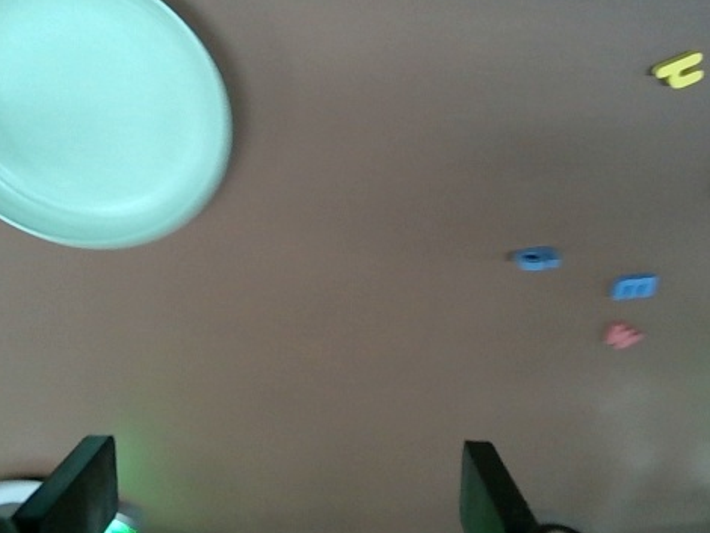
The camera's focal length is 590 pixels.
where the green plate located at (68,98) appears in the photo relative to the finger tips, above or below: above
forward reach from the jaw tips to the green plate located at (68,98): 25.0 centimeters
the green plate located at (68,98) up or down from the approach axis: up
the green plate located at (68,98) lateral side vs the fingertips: left
